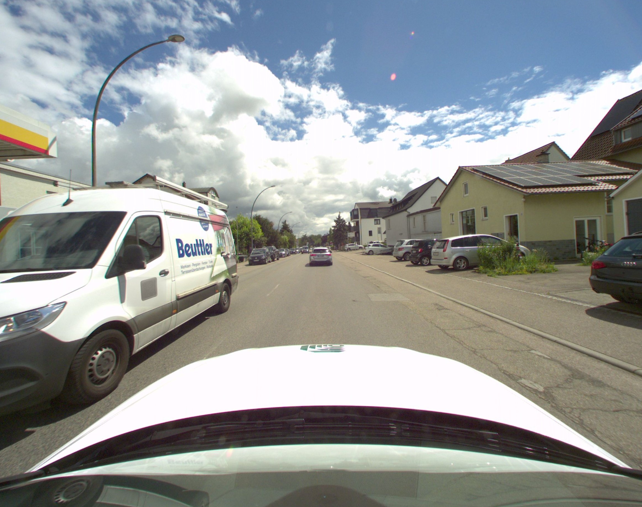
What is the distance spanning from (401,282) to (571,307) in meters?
5.29

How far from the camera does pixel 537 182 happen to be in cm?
1420

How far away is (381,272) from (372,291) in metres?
5.92

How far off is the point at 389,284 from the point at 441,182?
1716 inches

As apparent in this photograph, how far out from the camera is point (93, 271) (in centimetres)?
307

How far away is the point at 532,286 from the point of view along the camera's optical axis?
7.63m

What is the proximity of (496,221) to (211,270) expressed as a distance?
16871 millimetres

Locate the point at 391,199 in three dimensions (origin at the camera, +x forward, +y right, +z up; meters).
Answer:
(71.61, 18.78, 14.40)

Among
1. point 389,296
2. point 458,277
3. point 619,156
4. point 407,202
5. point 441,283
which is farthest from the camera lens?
point 407,202

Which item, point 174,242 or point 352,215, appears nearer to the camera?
point 174,242

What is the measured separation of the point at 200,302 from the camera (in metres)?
5.15

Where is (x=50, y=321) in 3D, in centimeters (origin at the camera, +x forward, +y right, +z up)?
(265, -266, -66)

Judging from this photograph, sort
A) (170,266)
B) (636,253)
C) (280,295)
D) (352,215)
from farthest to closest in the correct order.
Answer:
(352,215) > (280,295) > (636,253) > (170,266)

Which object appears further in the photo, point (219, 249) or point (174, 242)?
point (219, 249)

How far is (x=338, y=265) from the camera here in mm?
20247

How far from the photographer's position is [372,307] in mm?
6580

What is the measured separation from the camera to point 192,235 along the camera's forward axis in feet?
16.7

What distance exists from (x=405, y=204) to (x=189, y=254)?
168 ft

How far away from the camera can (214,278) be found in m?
5.86

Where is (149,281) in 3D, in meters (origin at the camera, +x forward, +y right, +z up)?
(3.68, -2.35, -0.38)

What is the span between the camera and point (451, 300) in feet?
23.7

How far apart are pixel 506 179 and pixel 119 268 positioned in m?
18.4

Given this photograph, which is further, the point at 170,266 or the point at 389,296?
the point at 389,296
